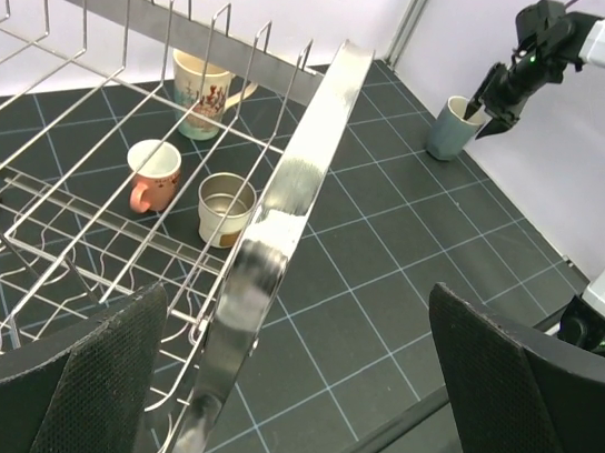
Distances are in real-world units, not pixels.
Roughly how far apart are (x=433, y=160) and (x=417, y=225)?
20.0 cm

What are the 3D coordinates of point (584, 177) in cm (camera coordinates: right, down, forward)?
(54.7, -9.6, 83.6)

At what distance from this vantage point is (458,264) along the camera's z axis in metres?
0.75

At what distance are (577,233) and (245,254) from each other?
92.7cm

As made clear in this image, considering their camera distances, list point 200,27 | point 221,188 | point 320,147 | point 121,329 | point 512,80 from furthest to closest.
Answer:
point 512,80 > point 221,188 > point 200,27 > point 320,147 > point 121,329

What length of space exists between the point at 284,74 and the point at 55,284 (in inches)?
15.64

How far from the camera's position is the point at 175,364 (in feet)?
1.61

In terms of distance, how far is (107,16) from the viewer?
320mm

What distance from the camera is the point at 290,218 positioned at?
6.24 inches

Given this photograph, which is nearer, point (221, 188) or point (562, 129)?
point (221, 188)

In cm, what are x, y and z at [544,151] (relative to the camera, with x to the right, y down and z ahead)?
(49.6, -15.4, 88.7)

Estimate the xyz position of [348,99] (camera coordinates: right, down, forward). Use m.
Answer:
(0.022, -0.061, 0.210)

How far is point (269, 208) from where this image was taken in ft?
0.52

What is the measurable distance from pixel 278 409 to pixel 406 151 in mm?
586

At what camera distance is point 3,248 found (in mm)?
523

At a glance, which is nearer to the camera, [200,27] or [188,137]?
[200,27]

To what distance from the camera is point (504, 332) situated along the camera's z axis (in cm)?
9.7

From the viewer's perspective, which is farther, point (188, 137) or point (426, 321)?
point (188, 137)

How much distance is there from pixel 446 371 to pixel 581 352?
0.05 m

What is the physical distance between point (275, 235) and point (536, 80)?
0.69m

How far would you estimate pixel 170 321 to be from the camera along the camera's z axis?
51.6 cm

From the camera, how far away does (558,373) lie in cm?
7.5

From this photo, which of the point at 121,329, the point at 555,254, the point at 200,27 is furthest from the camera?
the point at 555,254
